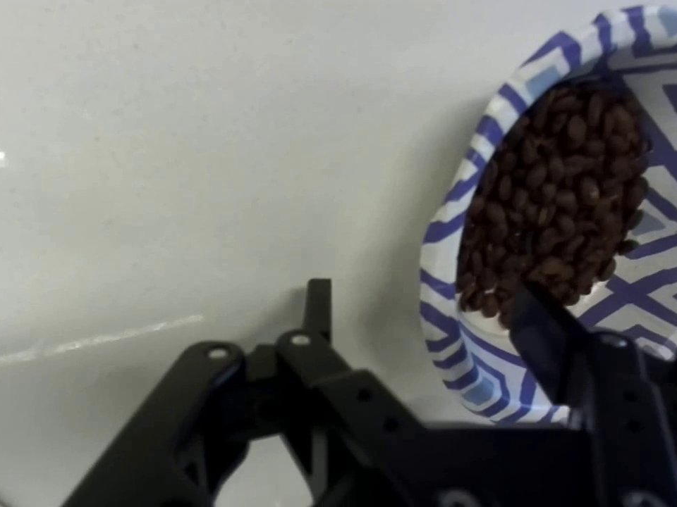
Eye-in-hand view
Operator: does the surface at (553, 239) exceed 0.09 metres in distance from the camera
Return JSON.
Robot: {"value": true}
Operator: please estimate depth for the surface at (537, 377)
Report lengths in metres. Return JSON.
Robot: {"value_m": 0.147}
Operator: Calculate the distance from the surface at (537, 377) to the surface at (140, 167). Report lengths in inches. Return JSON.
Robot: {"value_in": 5.0}
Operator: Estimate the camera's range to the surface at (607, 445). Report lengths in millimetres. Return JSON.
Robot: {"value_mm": 81}
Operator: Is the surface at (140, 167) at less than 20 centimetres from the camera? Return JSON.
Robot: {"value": true}
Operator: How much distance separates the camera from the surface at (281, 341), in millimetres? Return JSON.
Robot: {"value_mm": 122}
